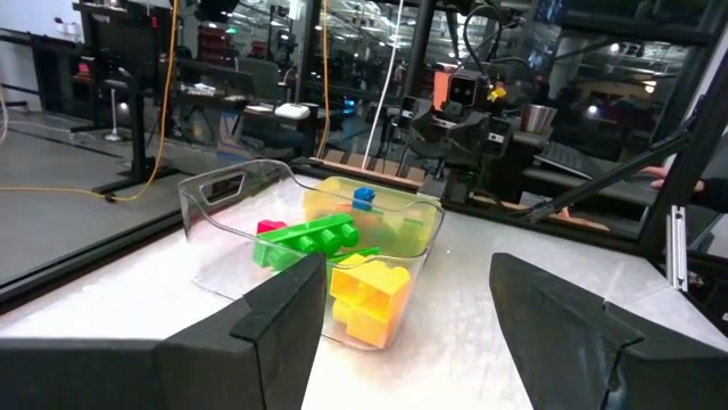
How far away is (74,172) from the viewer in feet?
9.935

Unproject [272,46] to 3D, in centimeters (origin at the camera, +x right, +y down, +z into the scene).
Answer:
(-84.9, -145.0, 328.1)

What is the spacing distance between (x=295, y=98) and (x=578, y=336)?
3201mm

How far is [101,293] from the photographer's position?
363 millimetres

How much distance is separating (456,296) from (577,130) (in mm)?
2784

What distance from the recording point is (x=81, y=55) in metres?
2.272

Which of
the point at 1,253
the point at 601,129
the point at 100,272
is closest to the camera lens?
the point at 100,272

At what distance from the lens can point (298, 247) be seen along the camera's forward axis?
0.395 meters

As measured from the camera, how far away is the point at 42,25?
3478mm

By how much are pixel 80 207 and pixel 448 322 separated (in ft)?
9.533

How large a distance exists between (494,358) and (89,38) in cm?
287.3

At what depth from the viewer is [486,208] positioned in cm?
75.8

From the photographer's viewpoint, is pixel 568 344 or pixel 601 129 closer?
pixel 568 344

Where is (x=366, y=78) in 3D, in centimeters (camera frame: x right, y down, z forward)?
(-0.5, -112.4, 317.4)

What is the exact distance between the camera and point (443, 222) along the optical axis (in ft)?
2.225

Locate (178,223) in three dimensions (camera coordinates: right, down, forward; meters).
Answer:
(-0.265, 0.021, 0.513)

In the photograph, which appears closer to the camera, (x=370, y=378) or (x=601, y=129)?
(x=370, y=378)

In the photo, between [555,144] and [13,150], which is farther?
[13,150]

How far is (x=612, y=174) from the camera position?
728 mm

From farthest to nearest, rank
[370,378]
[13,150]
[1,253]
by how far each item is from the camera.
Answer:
[13,150] > [1,253] > [370,378]

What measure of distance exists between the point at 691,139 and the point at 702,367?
0.782 meters

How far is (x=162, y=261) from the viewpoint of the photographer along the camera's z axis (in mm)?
428

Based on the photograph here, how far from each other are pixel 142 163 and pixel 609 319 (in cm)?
348.6
